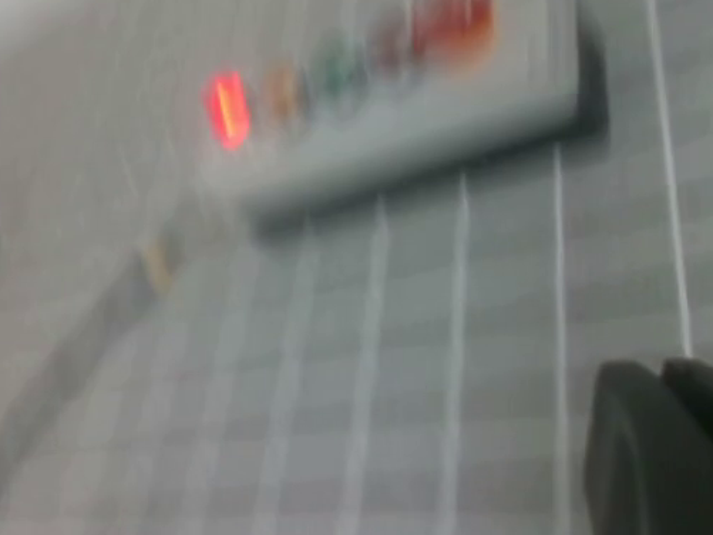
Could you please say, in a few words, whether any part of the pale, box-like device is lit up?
Yes, one part glows.
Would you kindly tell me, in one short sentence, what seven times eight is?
Seven times eight is fifty-six.
Is the box at pixel (x=449, y=111) in excess of 20 cm from the lens? Write 1 for yes and 0 for no.
1
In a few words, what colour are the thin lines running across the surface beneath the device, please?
White
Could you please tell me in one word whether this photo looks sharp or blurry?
Blurry
How much farther into the scene does the spot at (x=152, y=417) lie than the spot at (x=616, y=12) in cm?
6.5 cm
